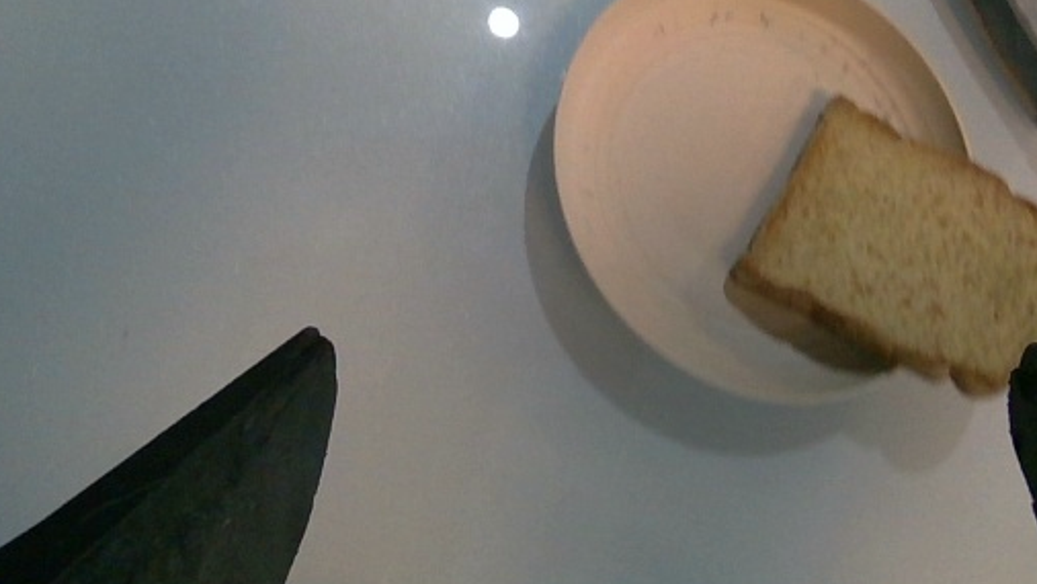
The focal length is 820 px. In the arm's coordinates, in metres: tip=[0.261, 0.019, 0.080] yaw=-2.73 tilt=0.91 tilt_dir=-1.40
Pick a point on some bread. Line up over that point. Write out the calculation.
Bread: at (908, 248)
Going straight down, the gripper lands at: (419, 447)
Error right in the picture ≈ 0.204 m
Error up in the picture ≈ 0.090 m
Picture right, in the arm's axes = (cos(yaw), sin(yaw)) = (cos(-2.73), sin(-2.73)) = (-0.916, -0.400)
Picture up, in the arm's axes = (-sin(yaw), cos(yaw)) = (0.400, -0.916)
Move = error right * picture right + error up * picture up = 0.204 * (-0.916, -0.400) + 0.090 * (0.400, -0.916) = (-0.151, -0.164) m
New position = tip + move = (0.261, 0.019) + (-0.151, -0.164) = (0.110, -0.145) m
Distance to move = sqrt((-0.151)^2 + (-0.164)^2) = 0.223 m
Lined up before the move (within 0.02 m)? 0.223 >= 0.02, so no
